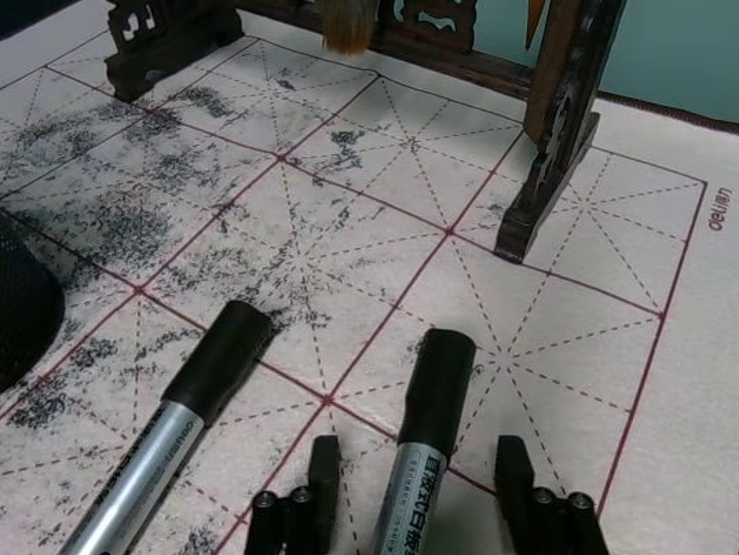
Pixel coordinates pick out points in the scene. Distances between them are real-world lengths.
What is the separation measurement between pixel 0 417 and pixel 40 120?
0.20 m

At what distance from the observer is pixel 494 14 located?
1.052 feet

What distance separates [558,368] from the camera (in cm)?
20.4

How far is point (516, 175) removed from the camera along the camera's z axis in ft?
0.91

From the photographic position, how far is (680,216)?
0.832 feet

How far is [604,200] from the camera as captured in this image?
26.3 cm

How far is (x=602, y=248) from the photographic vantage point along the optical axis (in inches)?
9.57

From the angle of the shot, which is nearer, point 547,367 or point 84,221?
point 547,367

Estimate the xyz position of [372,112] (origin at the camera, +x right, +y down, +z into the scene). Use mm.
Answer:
(2, -96, 317)

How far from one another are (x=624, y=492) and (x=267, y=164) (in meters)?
0.22

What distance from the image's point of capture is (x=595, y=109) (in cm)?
31.1

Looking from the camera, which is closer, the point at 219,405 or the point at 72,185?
the point at 219,405

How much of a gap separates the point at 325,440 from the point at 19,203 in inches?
8.20

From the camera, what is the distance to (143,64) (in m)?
0.33

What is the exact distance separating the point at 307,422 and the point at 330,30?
168 millimetres

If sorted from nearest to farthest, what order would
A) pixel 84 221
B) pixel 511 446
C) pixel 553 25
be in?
pixel 511 446
pixel 553 25
pixel 84 221

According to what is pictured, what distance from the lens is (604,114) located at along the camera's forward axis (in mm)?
308

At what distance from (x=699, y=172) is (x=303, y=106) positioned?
22.1 centimetres

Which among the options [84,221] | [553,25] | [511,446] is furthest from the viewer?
[84,221]

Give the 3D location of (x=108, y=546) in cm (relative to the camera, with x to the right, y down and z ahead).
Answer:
(-7.8, 8.0, 16.2)

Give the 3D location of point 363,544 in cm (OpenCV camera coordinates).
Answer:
(-0.2, 8.4, 16.9)

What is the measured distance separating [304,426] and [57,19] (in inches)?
14.93

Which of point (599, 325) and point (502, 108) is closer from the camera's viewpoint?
point (599, 325)
